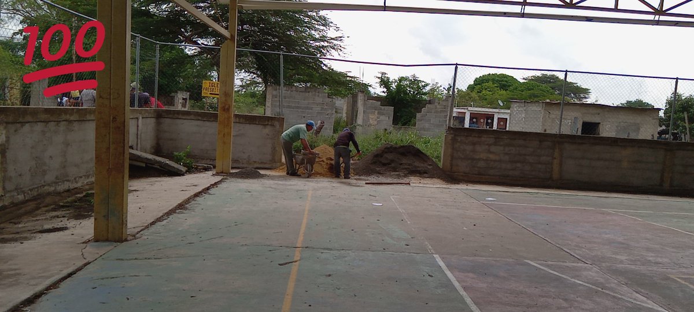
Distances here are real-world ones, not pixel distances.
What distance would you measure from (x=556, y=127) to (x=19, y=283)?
49.2 feet

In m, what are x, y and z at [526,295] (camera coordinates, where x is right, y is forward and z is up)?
(1.84, 4.99, -1.43)

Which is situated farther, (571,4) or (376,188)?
(376,188)

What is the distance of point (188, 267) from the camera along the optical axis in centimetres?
525

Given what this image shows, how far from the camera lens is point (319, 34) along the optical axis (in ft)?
93.8

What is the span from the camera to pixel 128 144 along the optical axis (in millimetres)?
6184

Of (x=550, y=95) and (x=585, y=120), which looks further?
(x=550, y=95)

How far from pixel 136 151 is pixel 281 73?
470 centimetres

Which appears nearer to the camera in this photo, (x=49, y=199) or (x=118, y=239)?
(x=118, y=239)

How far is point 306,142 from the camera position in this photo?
519 inches

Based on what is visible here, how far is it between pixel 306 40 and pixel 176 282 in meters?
24.3

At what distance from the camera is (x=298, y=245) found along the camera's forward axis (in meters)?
6.32

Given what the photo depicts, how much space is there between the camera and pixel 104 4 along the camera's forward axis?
604cm

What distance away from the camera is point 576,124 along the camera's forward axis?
669 inches

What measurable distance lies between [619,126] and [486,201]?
830 cm

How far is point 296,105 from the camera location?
1741cm

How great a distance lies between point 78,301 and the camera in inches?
165

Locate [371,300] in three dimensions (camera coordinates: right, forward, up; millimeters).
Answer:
(231, 4590, -1356)

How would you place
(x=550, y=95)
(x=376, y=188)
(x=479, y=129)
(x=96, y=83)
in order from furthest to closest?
(x=550, y=95) > (x=479, y=129) > (x=376, y=188) > (x=96, y=83)

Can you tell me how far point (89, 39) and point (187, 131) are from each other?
5291mm

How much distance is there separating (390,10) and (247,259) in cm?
708

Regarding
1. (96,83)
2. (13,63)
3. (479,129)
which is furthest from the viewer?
(479,129)

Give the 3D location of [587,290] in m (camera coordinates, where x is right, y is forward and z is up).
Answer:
(2.60, 5.28, -1.46)
